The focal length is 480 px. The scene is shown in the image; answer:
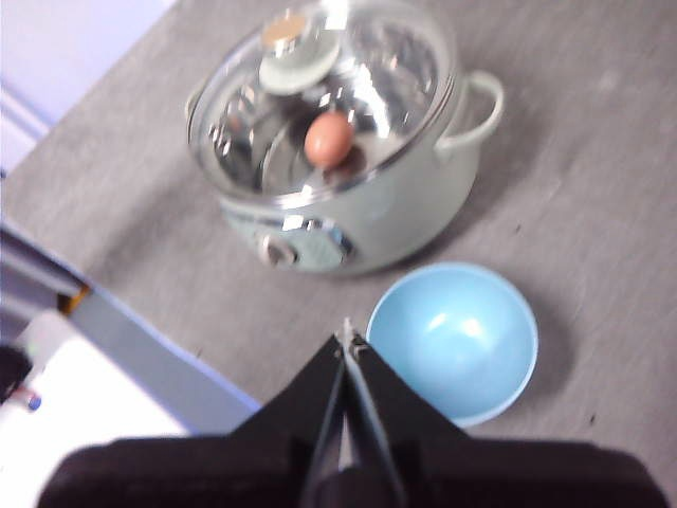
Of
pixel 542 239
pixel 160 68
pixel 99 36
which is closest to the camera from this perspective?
pixel 542 239

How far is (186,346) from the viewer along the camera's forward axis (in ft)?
1.591

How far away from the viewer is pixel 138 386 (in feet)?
1.589

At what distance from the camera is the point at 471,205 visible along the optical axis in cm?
45.3

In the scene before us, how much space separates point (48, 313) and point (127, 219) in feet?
0.476

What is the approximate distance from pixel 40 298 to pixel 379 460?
1816 mm

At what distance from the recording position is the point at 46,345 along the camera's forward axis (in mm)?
553

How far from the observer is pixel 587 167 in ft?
1.411

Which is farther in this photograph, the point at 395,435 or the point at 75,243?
the point at 75,243

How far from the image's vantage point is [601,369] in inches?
13.73

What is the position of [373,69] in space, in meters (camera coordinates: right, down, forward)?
(0.026, -0.176, 0.459)

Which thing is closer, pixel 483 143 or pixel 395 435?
pixel 395 435

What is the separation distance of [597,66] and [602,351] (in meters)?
0.296

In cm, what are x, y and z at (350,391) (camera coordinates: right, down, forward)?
(0.1, 3.2, 10.9)

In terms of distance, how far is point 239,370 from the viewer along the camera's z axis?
1.479 ft

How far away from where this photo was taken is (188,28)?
31.98 inches

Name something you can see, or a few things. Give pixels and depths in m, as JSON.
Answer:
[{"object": "blue plate", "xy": [454, 341], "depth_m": 0.385}, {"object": "steamer", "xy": [360, 212], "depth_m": 0.356}, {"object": "brown egg", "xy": [329, 138], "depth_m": 0.438}]

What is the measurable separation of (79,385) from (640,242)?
0.552 m
